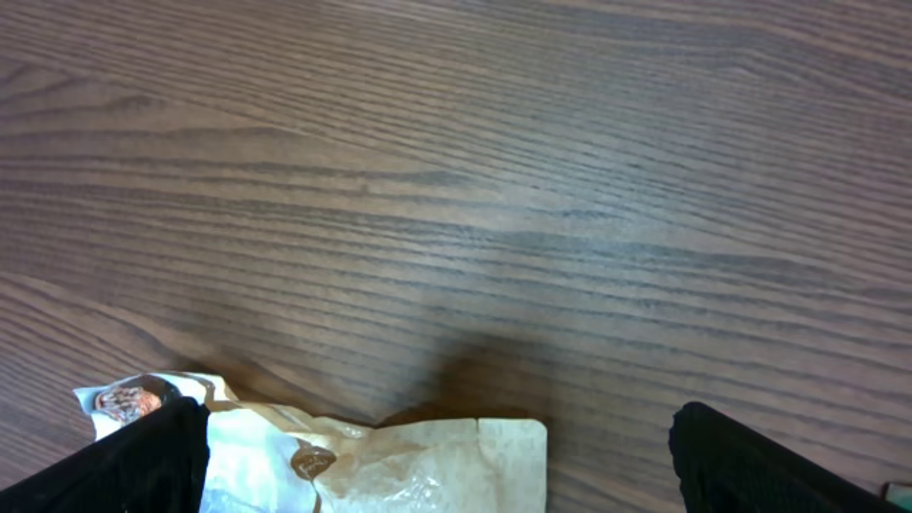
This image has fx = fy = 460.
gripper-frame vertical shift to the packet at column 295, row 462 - down 10 cm
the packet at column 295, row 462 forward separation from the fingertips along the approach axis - 8 cm
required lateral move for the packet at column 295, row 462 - left
